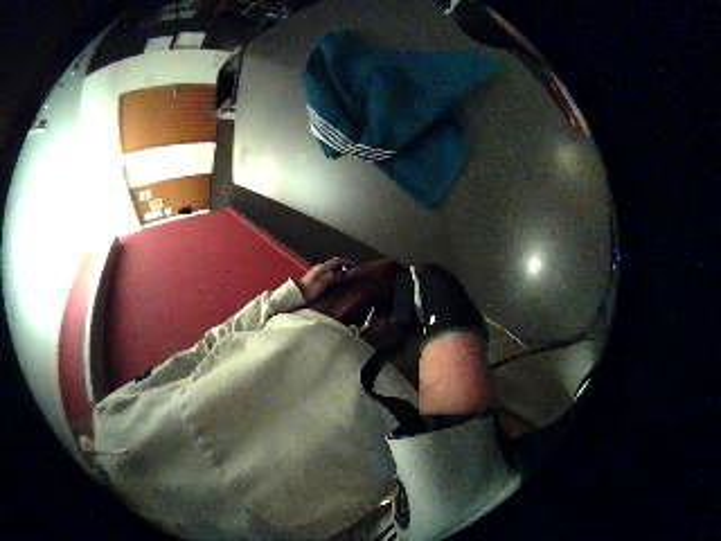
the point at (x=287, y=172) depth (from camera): 42.7 cm
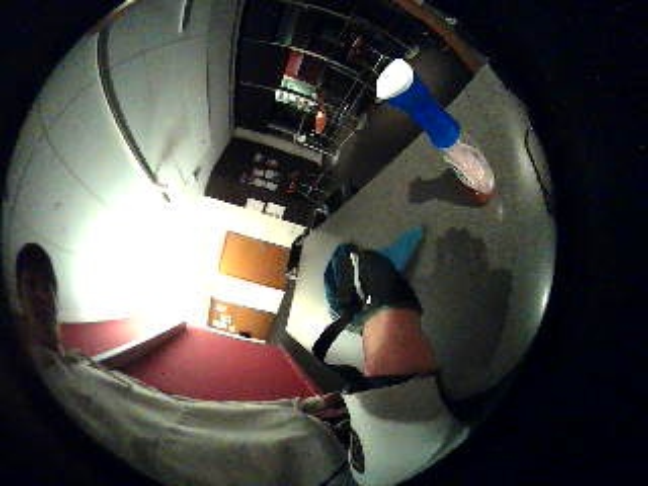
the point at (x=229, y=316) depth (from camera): 469.7 cm
